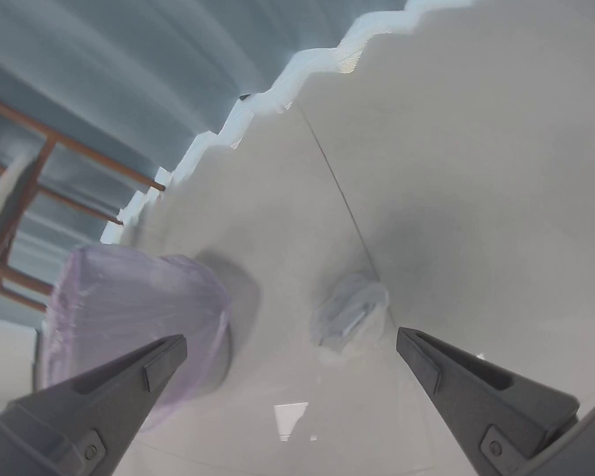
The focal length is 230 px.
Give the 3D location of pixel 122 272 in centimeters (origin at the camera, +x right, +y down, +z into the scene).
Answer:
(-19.2, 3.9, 21.4)

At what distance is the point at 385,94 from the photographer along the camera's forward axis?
33.1 centimetres

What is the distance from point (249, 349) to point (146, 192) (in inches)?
25.68

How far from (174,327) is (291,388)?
0.565ft

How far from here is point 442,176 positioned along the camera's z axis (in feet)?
0.828

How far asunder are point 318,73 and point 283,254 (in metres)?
0.410

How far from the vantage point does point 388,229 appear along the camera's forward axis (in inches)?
10.89

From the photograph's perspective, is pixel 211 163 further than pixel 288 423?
Yes

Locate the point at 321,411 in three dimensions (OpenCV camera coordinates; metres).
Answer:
(0.030, 0.217, 0.248)

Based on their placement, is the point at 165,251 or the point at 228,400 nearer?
the point at 228,400

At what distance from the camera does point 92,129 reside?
0.481 meters

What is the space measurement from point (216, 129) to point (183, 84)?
144 mm

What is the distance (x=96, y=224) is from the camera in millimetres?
790

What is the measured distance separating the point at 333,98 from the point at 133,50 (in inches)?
17.20

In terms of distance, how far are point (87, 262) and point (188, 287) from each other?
123 millimetres

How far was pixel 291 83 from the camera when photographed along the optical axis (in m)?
0.488

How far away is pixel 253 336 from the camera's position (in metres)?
0.335

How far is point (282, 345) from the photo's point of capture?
306 millimetres

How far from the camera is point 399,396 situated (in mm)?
211

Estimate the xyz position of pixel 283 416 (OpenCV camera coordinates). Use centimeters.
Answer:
(-1.9, 24.4, 26.9)

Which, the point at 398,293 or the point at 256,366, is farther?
the point at 256,366

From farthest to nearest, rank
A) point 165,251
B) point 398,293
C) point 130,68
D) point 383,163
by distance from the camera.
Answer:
1. point 165,251
2. point 130,68
3. point 383,163
4. point 398,293

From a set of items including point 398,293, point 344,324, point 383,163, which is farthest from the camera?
point 383,163
